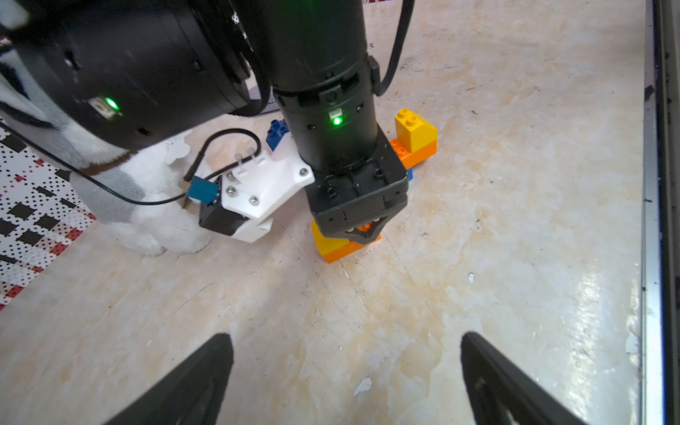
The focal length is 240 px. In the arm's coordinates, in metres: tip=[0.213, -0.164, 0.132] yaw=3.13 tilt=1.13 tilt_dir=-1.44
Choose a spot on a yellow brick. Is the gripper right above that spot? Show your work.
Yellow brick: pixel (416, 133)
Spot straight below the gripper: (389, 371)
Offset right in the picture: about 0.058 m
Offset up in the picture: about 0.186 m
Picture right, in the arm's axes = (cos(yaw), sin(yaw)) = (cos(3.13), sin(3.13)) = (-1.000, 0.012)
Picture up, in the arm's axes = (-sin(yaw), cos(yaw)) = (-0.012, -1.000)
Move = offset right * picture right + offset up * picture up = 0.058 * (-1.000, 0.012) + 0.186 * (-0.012, -1.000) = (-0.060, -0.185) m
New position = tip + move = (0.213, -0.164) + (-0.060, -0.185) = (0.153, -0.349) m
Length of the move = sqrt((-0.060)^2 + (-0.185)^2) = 0.194 m
Lined up (within 0.02 m)? 0.194 >= 0.02, so no
